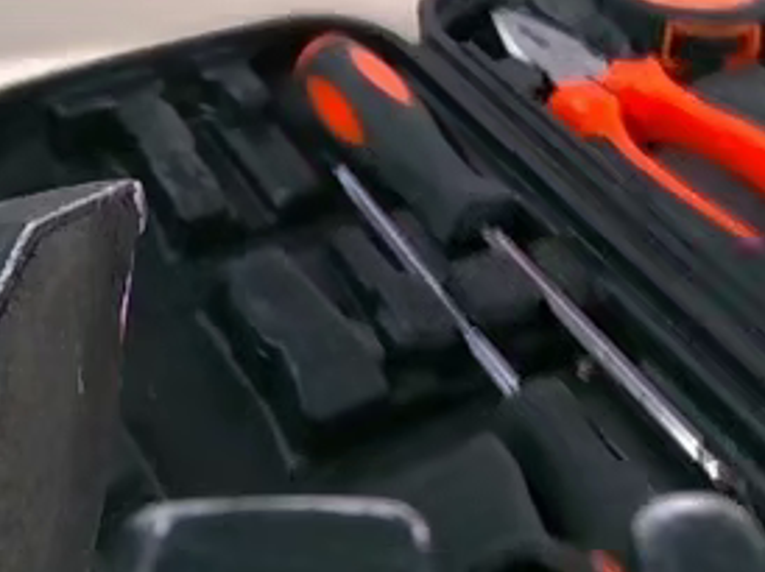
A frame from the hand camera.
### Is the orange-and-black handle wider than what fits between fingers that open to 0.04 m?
no

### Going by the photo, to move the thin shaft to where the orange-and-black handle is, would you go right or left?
left

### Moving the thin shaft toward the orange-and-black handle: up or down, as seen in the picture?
up

